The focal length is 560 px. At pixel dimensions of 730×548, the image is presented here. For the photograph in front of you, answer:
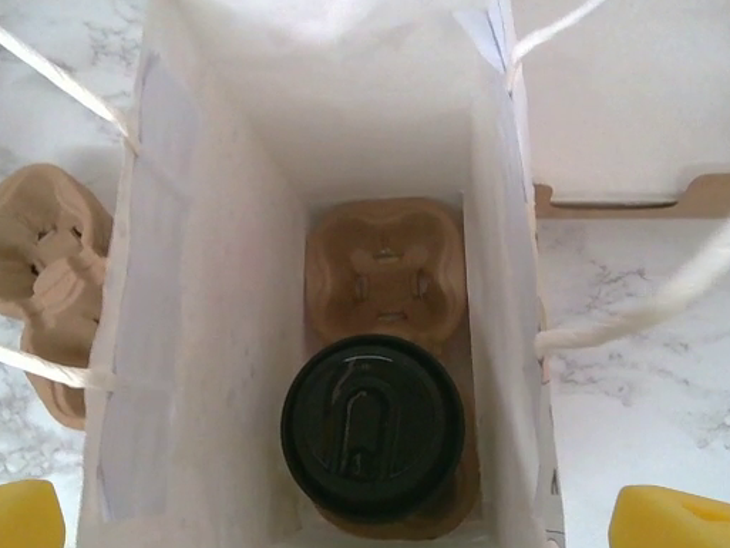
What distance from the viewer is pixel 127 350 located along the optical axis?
15.9 cm

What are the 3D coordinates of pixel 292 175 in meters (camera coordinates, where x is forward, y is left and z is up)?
(0.339, 0.044, 0.059)

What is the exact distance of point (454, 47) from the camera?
22.5 centimetres

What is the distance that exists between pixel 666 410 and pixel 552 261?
121 millimetres

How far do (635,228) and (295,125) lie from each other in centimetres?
25.9

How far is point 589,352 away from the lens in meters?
0.38

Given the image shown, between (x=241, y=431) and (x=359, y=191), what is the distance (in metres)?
0.18

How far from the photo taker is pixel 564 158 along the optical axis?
0.40 m

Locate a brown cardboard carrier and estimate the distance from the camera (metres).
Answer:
(386, 269), 0.409 metres

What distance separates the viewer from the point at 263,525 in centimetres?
25.8

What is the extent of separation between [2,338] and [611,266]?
0.49 m

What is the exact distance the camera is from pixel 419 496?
246mm

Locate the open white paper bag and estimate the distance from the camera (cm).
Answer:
(212, 377), 22.2 cm

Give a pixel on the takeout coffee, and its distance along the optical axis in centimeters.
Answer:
(372, 429), 25.1 centimeters

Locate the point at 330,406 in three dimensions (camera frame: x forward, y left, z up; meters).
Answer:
(0.258, 0.016, -0.062)

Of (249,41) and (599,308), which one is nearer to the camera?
(249,41)

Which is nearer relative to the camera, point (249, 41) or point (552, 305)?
point (249, 41)

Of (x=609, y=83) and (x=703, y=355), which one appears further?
(x=609, y=83)

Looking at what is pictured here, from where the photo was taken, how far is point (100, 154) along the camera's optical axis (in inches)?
19.65

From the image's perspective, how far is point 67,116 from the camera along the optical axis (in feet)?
1.70
